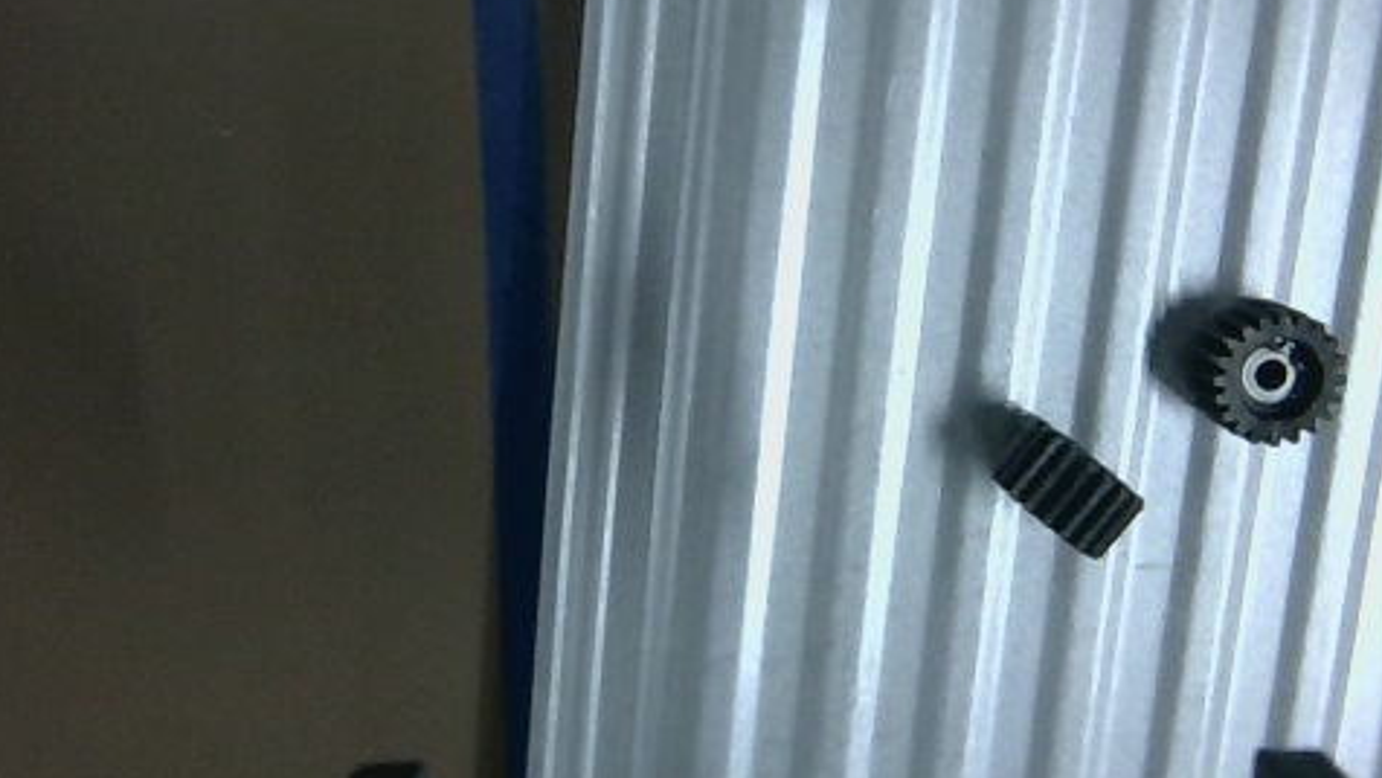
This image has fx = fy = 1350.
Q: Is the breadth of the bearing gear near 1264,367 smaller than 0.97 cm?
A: no
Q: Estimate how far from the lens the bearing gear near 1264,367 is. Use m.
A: Approximately 0.215 m.
